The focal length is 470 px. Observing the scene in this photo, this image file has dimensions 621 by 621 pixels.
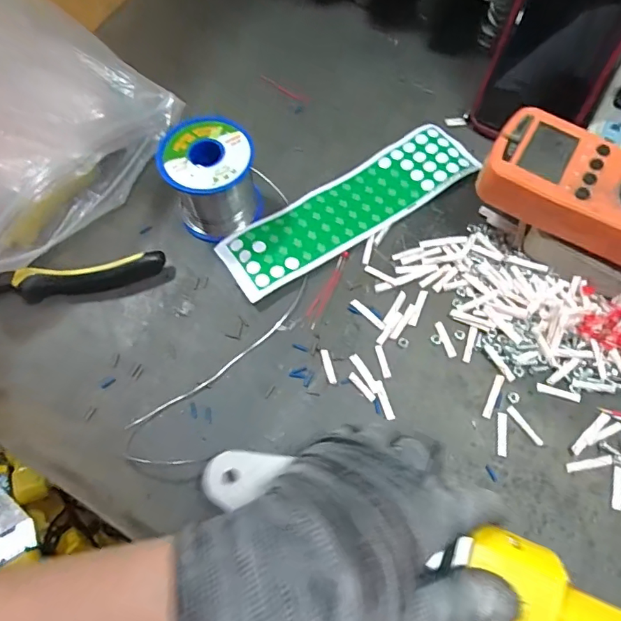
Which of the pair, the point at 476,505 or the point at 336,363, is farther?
the point at 336,363

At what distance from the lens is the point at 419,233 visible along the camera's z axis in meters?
0.370

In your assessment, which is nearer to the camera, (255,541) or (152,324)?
(255,541)

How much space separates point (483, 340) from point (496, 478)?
92mm

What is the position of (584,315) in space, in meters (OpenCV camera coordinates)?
(0.189, 0.003, 0.325)

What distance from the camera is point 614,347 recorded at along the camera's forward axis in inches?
12.50

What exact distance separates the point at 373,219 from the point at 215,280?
0.133 m

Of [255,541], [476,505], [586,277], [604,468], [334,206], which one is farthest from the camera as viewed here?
[334,206]

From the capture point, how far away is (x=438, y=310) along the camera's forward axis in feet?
1.122

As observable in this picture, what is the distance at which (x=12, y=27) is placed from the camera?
340 millimetres

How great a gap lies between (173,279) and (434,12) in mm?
354

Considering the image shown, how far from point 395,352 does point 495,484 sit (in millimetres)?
103

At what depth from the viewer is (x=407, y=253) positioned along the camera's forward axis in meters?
0.361

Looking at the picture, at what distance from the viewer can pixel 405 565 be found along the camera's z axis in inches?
7.65

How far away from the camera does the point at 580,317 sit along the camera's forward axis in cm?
32.5

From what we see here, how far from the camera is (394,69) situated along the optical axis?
44.8 centimetres

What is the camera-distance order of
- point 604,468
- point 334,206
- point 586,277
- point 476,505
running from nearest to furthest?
1. point 476,505
2. point 604,468
3. point 586,277
4. point 334,206

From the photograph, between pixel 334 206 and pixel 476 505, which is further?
pixel 334 206

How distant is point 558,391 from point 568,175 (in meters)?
0.141

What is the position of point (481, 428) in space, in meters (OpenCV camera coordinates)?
(0.112, 0.077, 0.308)

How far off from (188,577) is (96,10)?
51.8 cm

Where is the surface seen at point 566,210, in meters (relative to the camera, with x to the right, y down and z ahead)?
(0.160, -0.063, 0.296)

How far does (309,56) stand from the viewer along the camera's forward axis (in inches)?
17.89
